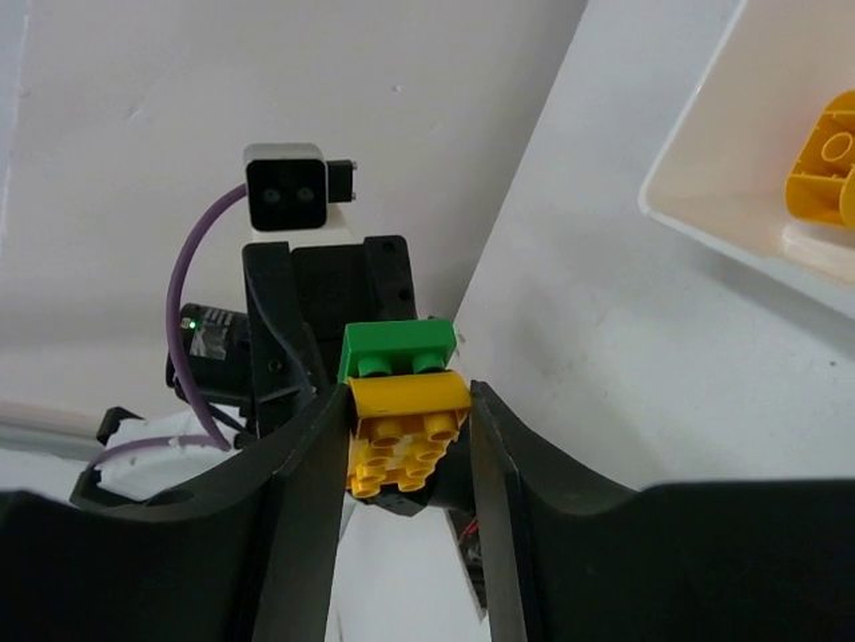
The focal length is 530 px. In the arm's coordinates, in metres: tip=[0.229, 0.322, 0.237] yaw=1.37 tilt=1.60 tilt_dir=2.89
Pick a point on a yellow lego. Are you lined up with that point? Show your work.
Yellow lego: pixel (410, 415)
Going straight down, the gripper lands at: (411, 393)
Error right in the picture ≈ -0.001 m
Error up in the picture ≈ -0.007 m
Picture right, in the arm's axes = (cos(yaw), sin(yaw)) = (cos(1.37), sin(1.37)) = (0.199, 0.980)
Picture up, in the arm's axes = (-sin(yaw), cos(yaw)) = (-0.980, 0.199)
Move = error right * picture right + error up * picture up = -0.001 * (0.199, 0.980) + (-0.007) * (-0.980, 0.199) = (0.007, -0.002) m
Target = tip + move = (0.229, 0.322) + (0.007, -0.002) = (0.236, 0.320) m
Distance to move = sqrt(0.007^2 + (-0.002)^2) = 0.007 m
Lined up (within 0.02 m)? 0.007 < 0.02, so yes
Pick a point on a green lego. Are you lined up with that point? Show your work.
Green lego: pixel (417, 347)
Going straight down, the gripper lands at: (411, 393)
Error right in the picture ≈ 0.007 m
Error up in the picture ≈ 0.011 m
Picture right, in the arm's axes = (cos(yaw), sin(yaw)) = (cos(1.37), sin(1.37)) = (0.199, 0.980)
Picture up, in the arm's axes = (-sin(yaw), cos(yaw)) = (-0.980, 0.199)
Move = error right * picture right + error up * picture up = 0.007 * (0.199, 0.980) + 0.011 * (-0.980, 0.199) = (-0.009, 0.009) m
Target = tip + move = (0.229, 0.322) + (-0.009, 0.009) = (0.220, 0.331) m
Distance to move = sqrt((-0.009)^2 + 0.009^2) = 0.013 m
Lined up (within 0.02 m)? 0.013 < 0.02, so yes
